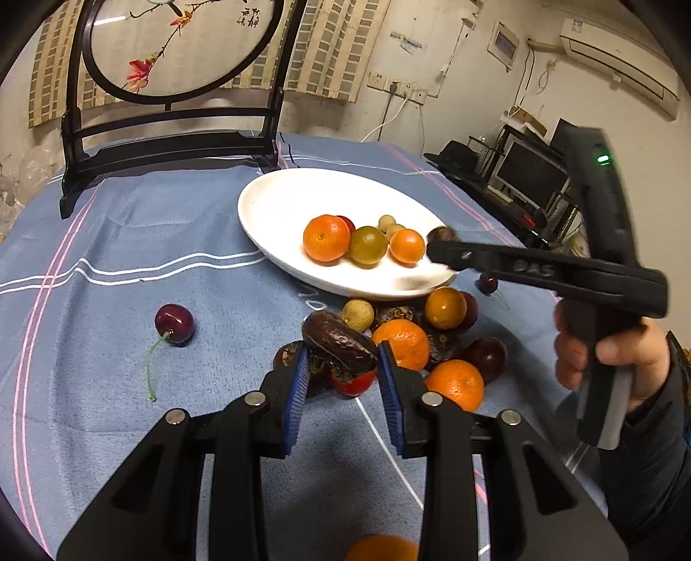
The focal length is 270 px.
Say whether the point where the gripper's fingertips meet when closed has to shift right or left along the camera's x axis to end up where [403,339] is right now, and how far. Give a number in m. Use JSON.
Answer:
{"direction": "right", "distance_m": 0.041}

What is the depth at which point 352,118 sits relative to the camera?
1.032 m

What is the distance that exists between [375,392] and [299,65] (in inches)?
41.29

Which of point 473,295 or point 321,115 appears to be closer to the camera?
point 473,295

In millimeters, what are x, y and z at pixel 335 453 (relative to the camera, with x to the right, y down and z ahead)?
(-4, 102, 136)

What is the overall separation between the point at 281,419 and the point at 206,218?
0.264 metres

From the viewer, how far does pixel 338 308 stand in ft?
0.730

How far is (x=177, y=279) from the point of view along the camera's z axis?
19.6cm

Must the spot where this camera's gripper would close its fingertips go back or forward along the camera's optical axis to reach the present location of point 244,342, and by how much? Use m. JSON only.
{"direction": "forward", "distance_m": 0.046}

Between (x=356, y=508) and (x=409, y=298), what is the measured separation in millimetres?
160

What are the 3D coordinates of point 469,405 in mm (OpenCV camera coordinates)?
(85, 82, 149)

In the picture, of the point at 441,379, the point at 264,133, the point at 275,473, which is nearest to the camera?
the point at 275,473

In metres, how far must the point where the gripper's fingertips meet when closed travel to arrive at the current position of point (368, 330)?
0.081

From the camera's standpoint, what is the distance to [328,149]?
54.9 centimetres

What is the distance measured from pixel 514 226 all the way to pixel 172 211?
113.5 cm

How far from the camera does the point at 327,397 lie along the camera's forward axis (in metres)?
0.163

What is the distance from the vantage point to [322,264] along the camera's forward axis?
0.811 ft

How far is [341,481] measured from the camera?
12.3cm

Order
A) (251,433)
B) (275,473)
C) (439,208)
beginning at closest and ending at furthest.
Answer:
(251,433) < (275,473) < (439,208)

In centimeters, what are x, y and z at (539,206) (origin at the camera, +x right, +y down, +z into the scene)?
(105.9, -41.6, 109.3)

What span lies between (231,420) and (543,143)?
1.712 meters

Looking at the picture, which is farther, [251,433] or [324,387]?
[324,387]

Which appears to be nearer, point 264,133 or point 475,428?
point 475,428

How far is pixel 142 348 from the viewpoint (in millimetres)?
145

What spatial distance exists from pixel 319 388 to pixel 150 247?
0.211 metres

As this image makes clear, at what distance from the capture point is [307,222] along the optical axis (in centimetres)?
30.1

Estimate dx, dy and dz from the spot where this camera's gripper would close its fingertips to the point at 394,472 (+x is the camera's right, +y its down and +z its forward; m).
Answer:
(0.033, 0.082, 0.001)
